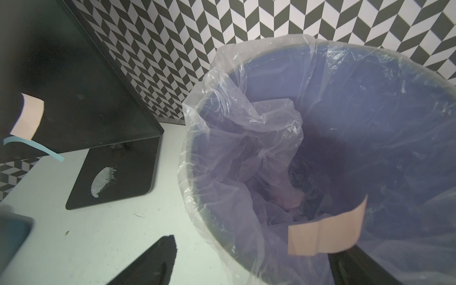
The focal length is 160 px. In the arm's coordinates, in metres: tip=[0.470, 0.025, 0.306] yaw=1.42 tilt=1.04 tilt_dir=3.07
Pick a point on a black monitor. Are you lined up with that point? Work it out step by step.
Black monitor: at (57, 64)
Where the gripper would land if lowered straight down: (243, 242)
Offset right in the image: about -0.201 m
Offset up in the image: about 0.160 m
Image right, in the arm's axes = (cos(yaw), sin(yaw)) = (cos(1.42), sin(1.42)) = (0.150, 0.989)
Image up, in the arm's axes = (-sin(yaw), cos(yaw)) = (-0.989, 0.150)
Move = offset right * image right + offset up * image up = -0.201 * (0.150, 0.989) + 0.160 * (-0.989, 0.150) = (-0.188, -0.175) m
Target = tip + move = (0.470, 0.025) + (-0.188, -0.175) = (0.282, -0.150) m
Distance to move = sqrt((-0.188)^2 + (-0.175)^2) = 0.257 m
Lined up (within 0.02 m)? 0.257 >= 0.02, so no
